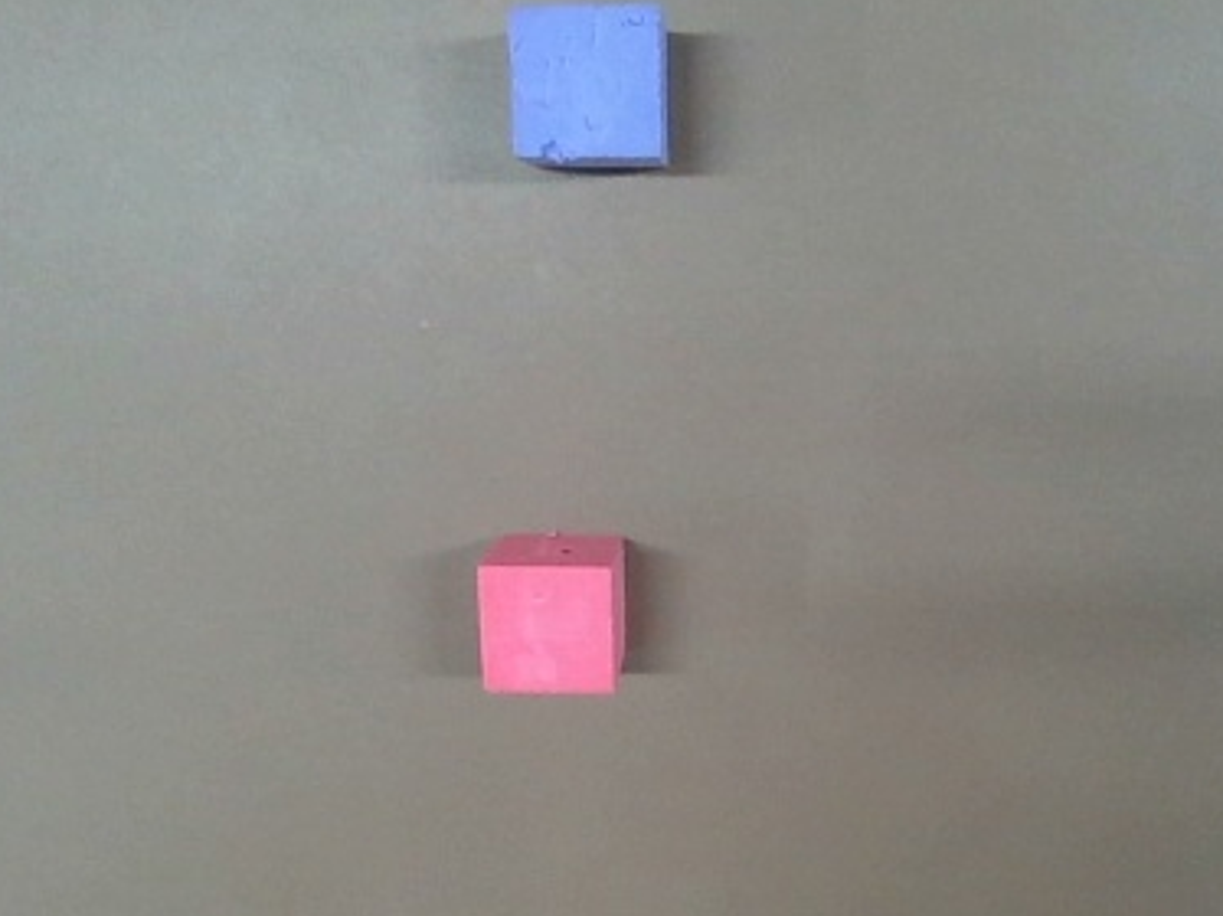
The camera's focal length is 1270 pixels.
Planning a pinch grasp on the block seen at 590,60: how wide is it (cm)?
Just about 6.2 cm.
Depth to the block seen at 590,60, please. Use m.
Around 0.510 m.
